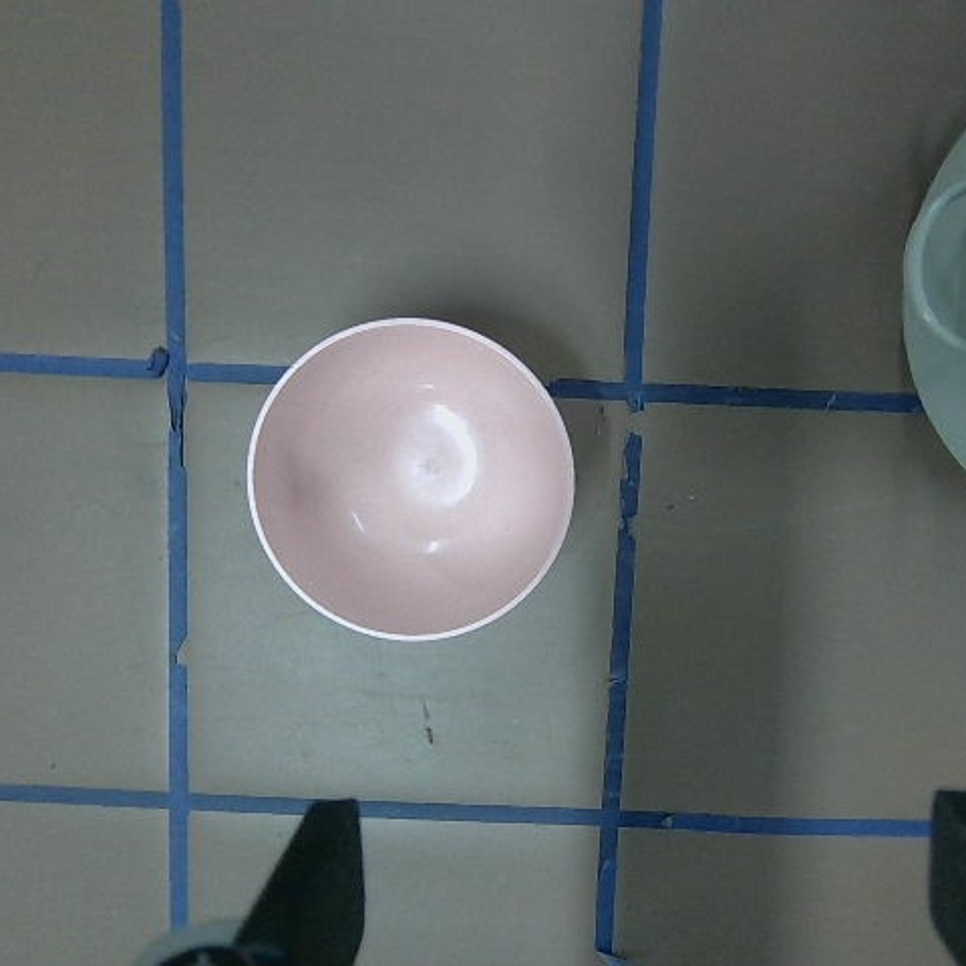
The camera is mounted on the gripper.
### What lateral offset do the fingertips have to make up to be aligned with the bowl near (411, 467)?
9.4 centimeters to the left.

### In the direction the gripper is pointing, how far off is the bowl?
~33.3 centimeters.

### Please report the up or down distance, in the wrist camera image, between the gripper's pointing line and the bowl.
3.2 centimeters up.

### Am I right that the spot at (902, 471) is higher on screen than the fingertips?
Yes.

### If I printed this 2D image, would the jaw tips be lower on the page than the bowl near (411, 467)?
Yes.

